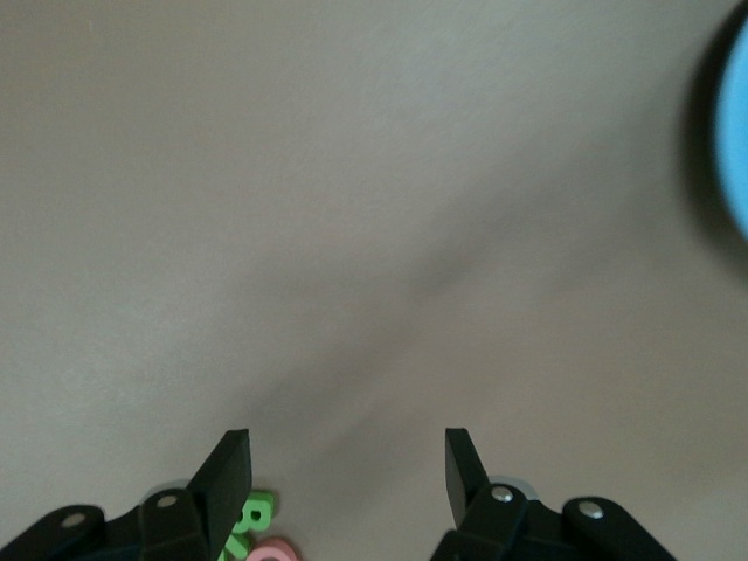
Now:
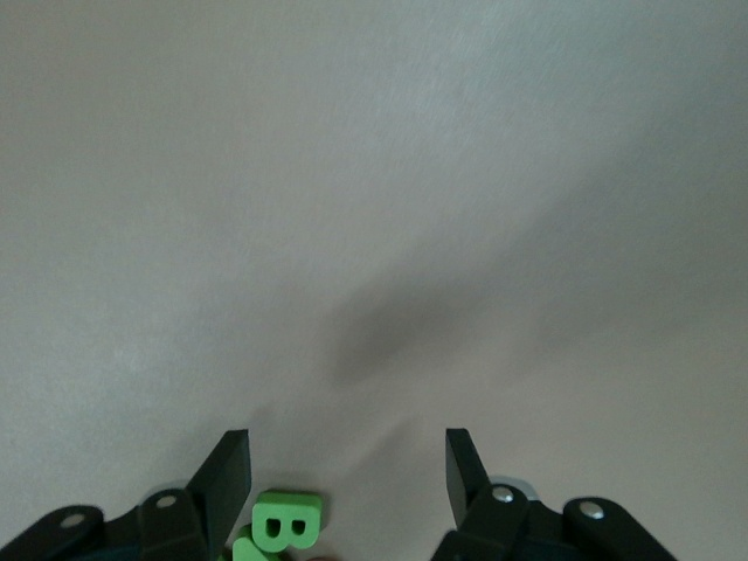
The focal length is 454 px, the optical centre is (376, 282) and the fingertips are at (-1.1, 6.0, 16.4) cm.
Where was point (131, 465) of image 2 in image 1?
[133, 463]
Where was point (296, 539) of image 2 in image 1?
[254, 523]
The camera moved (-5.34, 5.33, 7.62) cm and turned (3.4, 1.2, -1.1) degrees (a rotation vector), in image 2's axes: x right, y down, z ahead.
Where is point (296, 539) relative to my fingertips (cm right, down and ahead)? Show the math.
Match in image 1: (254, 523)
Lens distortion: small
With the camera's turn undone = (254, 523) rotated by (-3.4, -1.2, 1.1) degrees = (234, 558)
Disparity in x = 234 - 296 = -62 px
Pixels from centre = 234 - 376 = -142 px
Depth = (focal length * move right - pixels from centre * move ahead) / disparity = (454 * (-5.34) - (-142) * 7.62) / (-62) = (-2424.36 - (-1082.04)) / (-62) = -1342.32 / (-62) = 21.7 cm
Right of the camera ≈ -3.9 cm
Down from the camera ≈ 12.5 cm
From the fingertips = (right, down, depth) - fingertips = (-3.9, 12.5, 21.7) - (-1.1, 6.0, 16.4) = (-2.8, 6.5, 5.3) cm
Between the fingers? no
